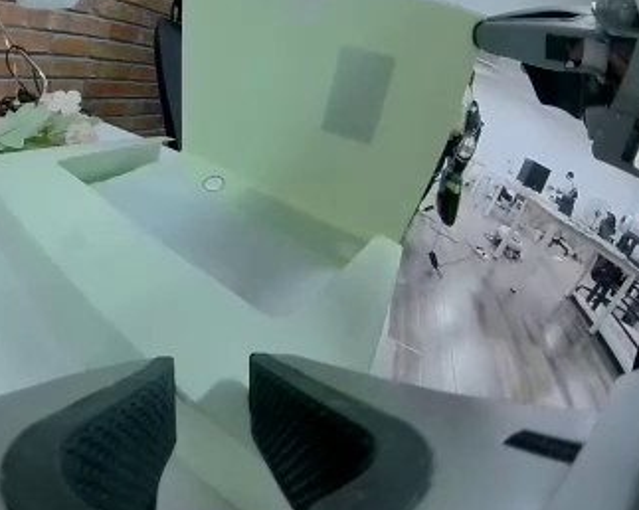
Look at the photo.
Depth to point (95, 289), please. Tell me briefly. Maybe 11.0 cm.
What is the distance between the camera and point (12, 224)? Answer in a sentence. Point (12, 224) sits about 11.6 cm away.
Which of point (113, 115) and point (145, 398) is at the greater distance from the camera? Tell me briefly. Point (113, 115), I'd say.
Checking: how far is point (70, 248) from my camera right now? Tell me briefly. Depth: 11.7 cm.
